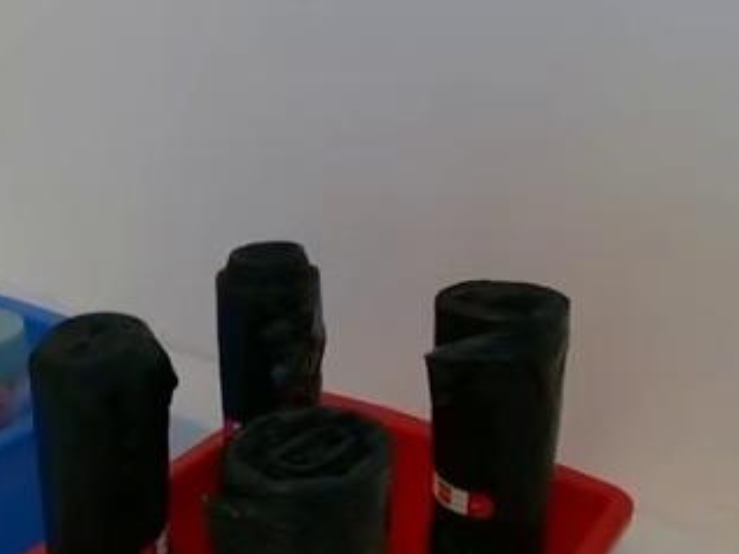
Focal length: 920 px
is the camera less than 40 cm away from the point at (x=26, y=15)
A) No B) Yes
A
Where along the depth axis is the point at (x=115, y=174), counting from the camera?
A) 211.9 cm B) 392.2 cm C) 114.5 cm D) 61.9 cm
D
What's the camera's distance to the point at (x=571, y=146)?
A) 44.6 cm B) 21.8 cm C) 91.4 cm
A
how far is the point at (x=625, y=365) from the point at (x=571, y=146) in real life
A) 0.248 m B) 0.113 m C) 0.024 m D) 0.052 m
B
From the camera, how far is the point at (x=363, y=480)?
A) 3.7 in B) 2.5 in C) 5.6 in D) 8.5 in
D
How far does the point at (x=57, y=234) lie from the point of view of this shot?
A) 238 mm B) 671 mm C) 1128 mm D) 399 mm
B
